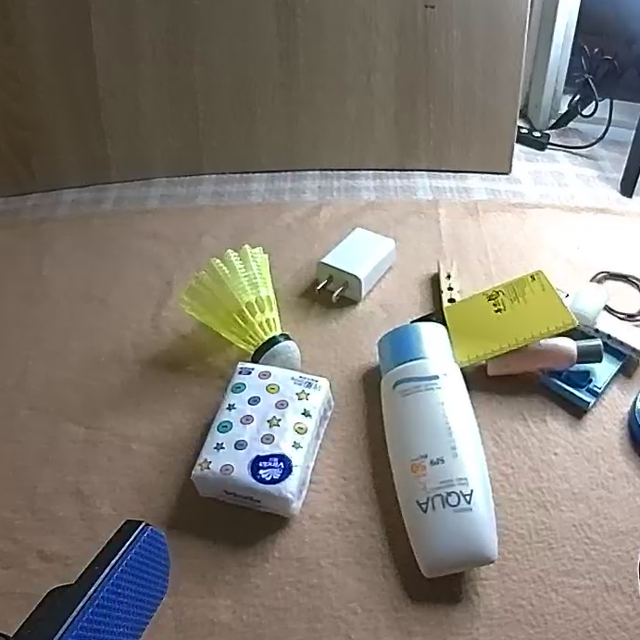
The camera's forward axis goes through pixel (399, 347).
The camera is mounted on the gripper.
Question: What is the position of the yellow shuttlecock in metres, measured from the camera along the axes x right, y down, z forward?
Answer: [-0.096, -0.031, 0.323]

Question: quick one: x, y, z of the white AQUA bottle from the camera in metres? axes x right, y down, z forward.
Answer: [0.016, 0.045, 0.278]

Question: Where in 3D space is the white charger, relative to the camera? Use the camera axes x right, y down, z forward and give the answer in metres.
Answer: [-0.032, -0.060, 0.372]

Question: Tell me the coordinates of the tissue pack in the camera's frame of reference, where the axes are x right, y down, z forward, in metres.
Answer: [-0.070, 0.041, 0.275]

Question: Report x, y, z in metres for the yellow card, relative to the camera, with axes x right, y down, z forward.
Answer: [0.063, -0.032, 0.344]

